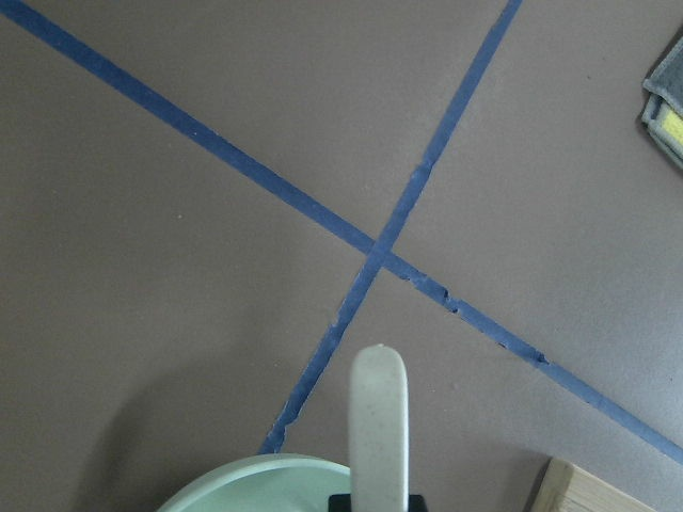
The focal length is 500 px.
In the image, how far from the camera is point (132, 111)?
23.6 centimetres

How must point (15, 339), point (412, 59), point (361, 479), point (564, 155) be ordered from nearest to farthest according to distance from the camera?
point (361, 479)
point (15, 339)
point (412, 59)
point (564, 155)

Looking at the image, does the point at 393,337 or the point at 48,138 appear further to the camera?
the point at 393,337

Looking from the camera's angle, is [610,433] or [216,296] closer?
[216,296]

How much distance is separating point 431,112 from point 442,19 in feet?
0.190

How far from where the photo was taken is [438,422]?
0.284 metres

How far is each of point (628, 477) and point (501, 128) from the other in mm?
247

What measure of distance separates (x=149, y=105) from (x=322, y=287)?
124 millimetres

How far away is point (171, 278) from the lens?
238 millimetres

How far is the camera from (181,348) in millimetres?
239

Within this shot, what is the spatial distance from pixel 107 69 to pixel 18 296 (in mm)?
111

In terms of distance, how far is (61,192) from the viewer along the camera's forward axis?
22.4 cm

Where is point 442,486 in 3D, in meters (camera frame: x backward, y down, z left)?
(-0.283, 0.130, -0.057)

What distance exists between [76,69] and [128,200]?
2.51 inches

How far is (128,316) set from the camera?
0.231 meters

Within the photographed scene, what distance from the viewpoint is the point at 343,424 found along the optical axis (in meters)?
0.264

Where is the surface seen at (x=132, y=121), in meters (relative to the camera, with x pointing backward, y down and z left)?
(-0.236, -0.066, 0.099)

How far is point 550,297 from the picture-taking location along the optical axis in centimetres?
31.6

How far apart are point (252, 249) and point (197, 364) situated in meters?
0.062

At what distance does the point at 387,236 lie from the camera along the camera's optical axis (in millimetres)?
278

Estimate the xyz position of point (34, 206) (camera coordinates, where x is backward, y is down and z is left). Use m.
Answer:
(-0.220, -0.023, 0.137)

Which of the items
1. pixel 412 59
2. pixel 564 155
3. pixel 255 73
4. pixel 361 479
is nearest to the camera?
pixel 361 479

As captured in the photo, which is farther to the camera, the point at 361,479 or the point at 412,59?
the point at 412,59
